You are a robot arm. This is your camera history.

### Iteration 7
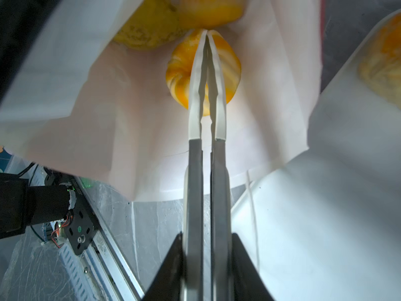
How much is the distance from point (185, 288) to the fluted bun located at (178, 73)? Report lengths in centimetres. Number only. 15.0
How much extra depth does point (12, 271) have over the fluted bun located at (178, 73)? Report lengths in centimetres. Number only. 26.8
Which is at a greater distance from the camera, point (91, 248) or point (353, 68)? point (91, 248)
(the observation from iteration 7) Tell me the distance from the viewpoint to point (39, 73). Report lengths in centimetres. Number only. 7.2

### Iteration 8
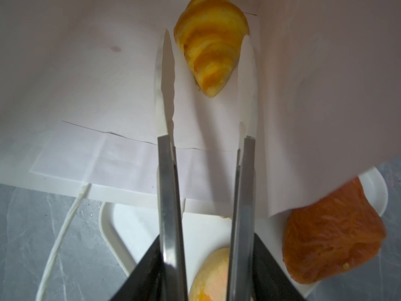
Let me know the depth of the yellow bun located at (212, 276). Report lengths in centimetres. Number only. 16.9
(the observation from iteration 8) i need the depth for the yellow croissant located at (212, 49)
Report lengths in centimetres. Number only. 15.9

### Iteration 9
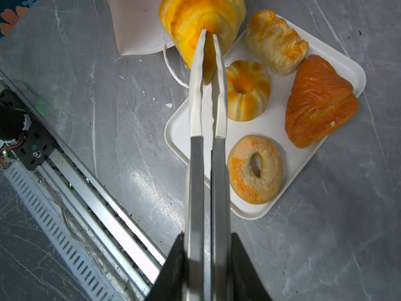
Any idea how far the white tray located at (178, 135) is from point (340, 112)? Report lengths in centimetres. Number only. 25.7
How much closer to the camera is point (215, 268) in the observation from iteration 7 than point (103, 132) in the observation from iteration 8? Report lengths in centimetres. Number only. 8.9
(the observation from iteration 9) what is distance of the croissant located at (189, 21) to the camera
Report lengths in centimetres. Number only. 13.0
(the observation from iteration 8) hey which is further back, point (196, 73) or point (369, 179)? point (369, 179)
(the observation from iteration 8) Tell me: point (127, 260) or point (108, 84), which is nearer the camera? point (108, 84)
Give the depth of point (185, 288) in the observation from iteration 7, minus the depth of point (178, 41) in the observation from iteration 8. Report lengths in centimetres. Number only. -9.6
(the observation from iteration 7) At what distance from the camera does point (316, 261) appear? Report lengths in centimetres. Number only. 16.7
